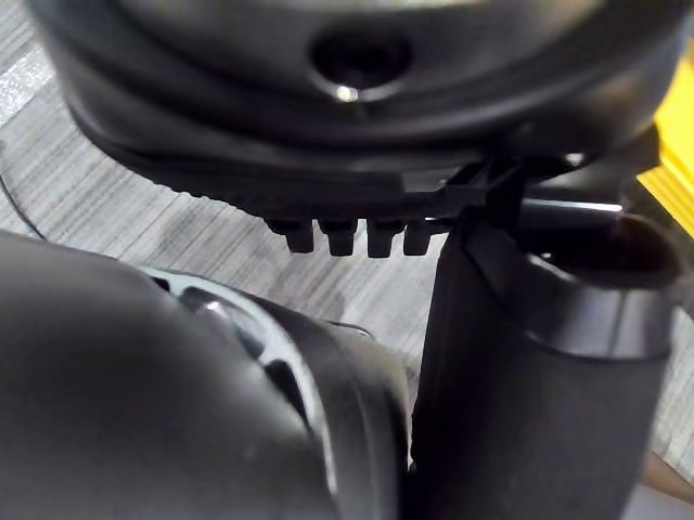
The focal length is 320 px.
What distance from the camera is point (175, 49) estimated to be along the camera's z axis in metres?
0.04

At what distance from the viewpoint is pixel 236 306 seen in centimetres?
6.1

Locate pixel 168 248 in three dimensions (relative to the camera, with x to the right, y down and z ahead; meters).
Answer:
(-0.325, -0.049, 0.546)

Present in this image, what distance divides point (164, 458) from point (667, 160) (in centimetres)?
65.6

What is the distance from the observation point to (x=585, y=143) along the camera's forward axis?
0.05 meters

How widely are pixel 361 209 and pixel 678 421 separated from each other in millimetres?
1049

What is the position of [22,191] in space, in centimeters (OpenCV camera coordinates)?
(-53.7, -13.7, 50.4)

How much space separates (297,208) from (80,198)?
0.64m

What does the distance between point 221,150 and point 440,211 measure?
0.05 metres

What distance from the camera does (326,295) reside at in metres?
0.59

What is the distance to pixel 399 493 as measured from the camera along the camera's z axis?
2.81 inches

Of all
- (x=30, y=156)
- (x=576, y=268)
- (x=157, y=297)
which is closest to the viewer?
(x=576, y=268)

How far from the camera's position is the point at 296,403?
0.203ft

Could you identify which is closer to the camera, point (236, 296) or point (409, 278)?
point (236, 296)

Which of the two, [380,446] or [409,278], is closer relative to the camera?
[380,446]

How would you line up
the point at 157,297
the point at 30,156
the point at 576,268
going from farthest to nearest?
the point at 30,156 > the point at 157,297 > the point at 576,268

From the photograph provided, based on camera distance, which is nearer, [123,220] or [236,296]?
[236,296]

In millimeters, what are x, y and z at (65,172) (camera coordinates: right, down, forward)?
(-476, -168, 517)

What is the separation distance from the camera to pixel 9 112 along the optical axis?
49.6 centimetres

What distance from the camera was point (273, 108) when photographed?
0.05 metres

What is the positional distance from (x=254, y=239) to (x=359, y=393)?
543mm

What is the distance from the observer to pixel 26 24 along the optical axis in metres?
0.50
